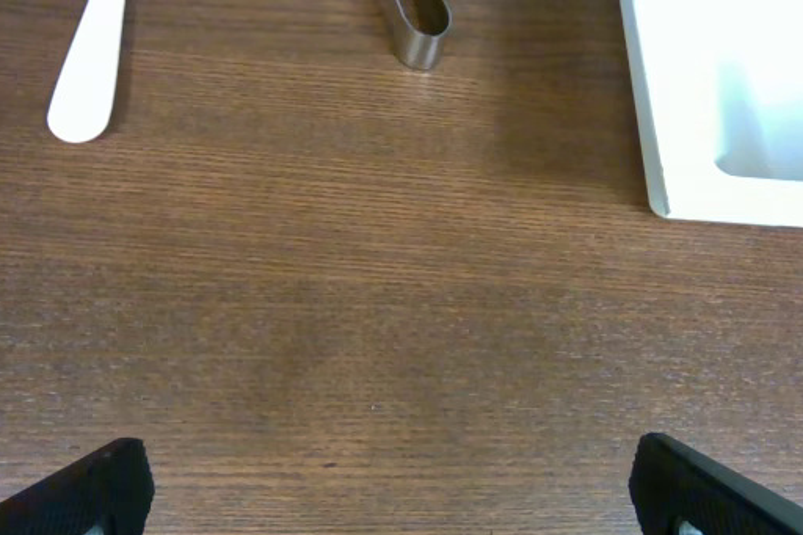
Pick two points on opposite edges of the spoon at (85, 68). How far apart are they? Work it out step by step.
Real size ≈ 2.2 cm
Opposite edges: (65, 63), (116, 77)
Size in pixels = sqrt((116 - 65)^2 + (77 - 63)^2) = 53 px
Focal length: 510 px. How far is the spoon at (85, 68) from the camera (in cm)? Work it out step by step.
Distance = focal length * real size / size in pixels = 510 * 2.2 / 53 = 21.2 cm
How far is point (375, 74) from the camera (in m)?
0.214
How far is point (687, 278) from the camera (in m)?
0.198
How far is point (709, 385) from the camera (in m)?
0.186
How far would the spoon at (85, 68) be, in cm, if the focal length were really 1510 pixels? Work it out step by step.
Distance = focal length * real size / size in pixels = 1510 * 2.2 / 53 = 62.7 cm
